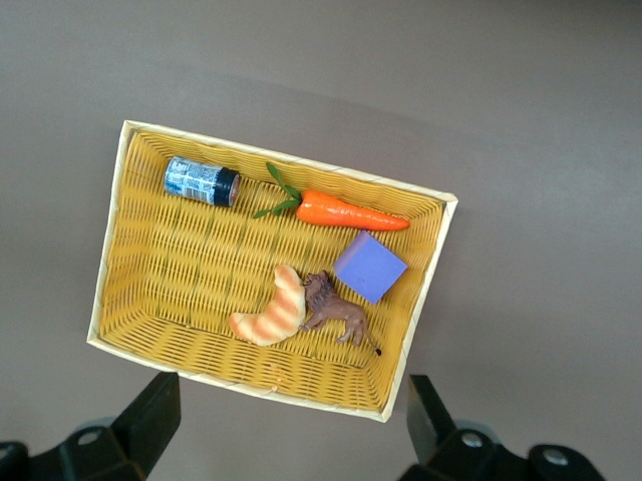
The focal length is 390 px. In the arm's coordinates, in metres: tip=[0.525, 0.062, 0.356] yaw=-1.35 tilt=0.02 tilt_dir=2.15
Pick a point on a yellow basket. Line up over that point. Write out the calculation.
Yellow basket: pixel (109, 250)
Going straight down, the gripper lands at: (318, 254)
Gap right in the picture ≈ -0.249 m
Gap up in the picture ≈ 0.016 m
Picture right, in the arm's axes = (cos(yaw), sin(yaw)) = (cos(-1.35), sin(-1.35)) = (0.219, -0.976)
Picture up, in the arm's axes = (-sin(yaw), cos(yaw)) = (0.976, 0.219)
Move = gap right × picture right + gap up × picture up = -0.249 × (0.219, -0.976) + 0.016 × (0.976, 0.219) = (-0.039, 0.247) m
Goal = tip + move = (0.525, 0.062) + (-0.039, 0.247) = (0.486, 0.309) m
Length of the move = √((-0.039)² + 0.247²) = 0.250 m
Already lined up (within 0.02 m)? 0.250 ≥ 0.02, so no
